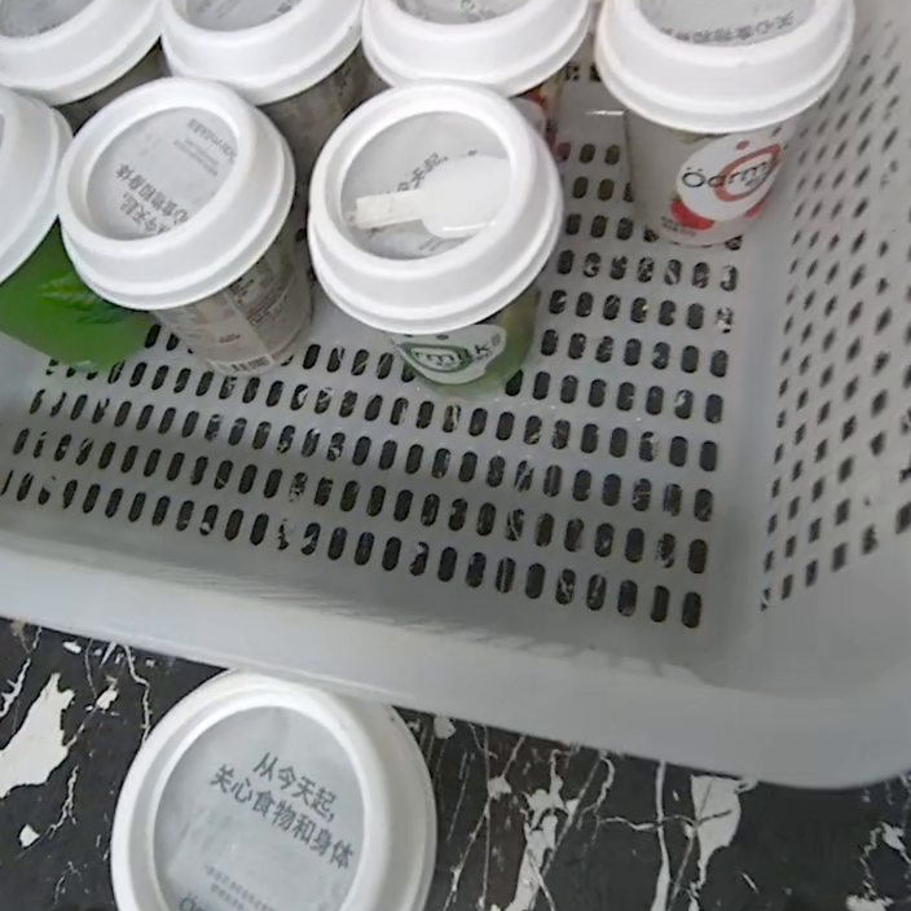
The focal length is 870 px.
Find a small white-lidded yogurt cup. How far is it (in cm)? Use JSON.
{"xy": [274, 808], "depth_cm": 19.8}
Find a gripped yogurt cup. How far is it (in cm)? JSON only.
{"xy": [724, 14], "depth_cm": 25.5}
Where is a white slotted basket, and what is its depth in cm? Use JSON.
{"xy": [689, 554], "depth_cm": 27.1}
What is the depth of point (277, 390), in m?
0.32
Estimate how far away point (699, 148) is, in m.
0.26
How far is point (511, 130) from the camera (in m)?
0.24
